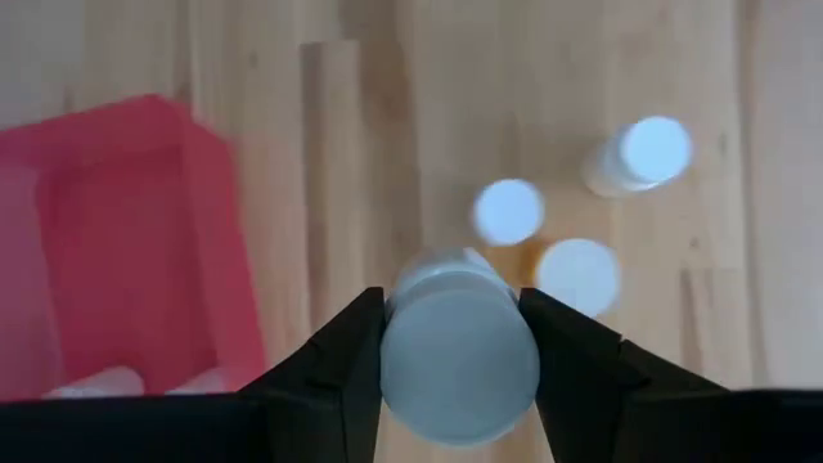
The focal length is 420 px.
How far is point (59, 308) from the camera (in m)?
0.33
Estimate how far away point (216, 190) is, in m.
0.28
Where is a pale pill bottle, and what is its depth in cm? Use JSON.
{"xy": [641, 160], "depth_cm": 22.3}
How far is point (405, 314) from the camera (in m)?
0.09
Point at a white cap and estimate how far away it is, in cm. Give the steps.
Pixel: (507, 216)
Edges: (473, 212), (543, 212)
Apparent size = 543 - 473 = 70 px
Physical size ≈ 3.8 cm
Depth = focal length · physical size / apparent size = 420 · 3.8 / 70 = 22.8 cm
